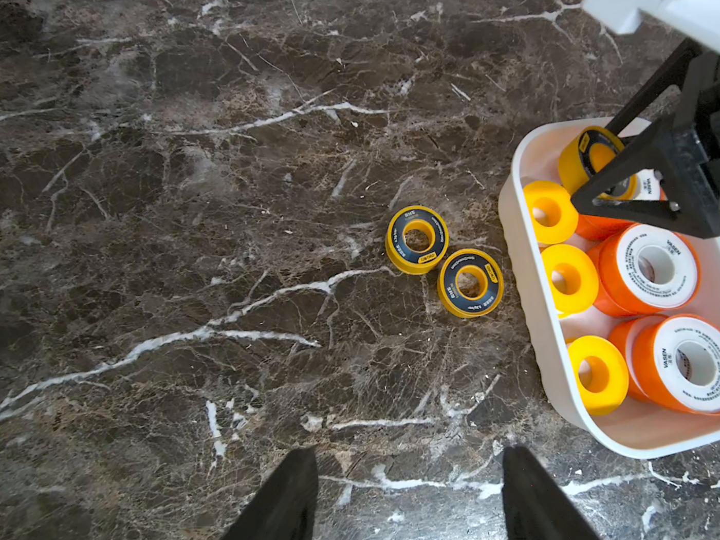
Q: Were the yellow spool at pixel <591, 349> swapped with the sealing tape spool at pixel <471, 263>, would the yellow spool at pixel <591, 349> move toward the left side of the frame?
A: yes
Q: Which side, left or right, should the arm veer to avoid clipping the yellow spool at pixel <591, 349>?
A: left
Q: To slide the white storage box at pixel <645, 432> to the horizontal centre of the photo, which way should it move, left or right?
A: left
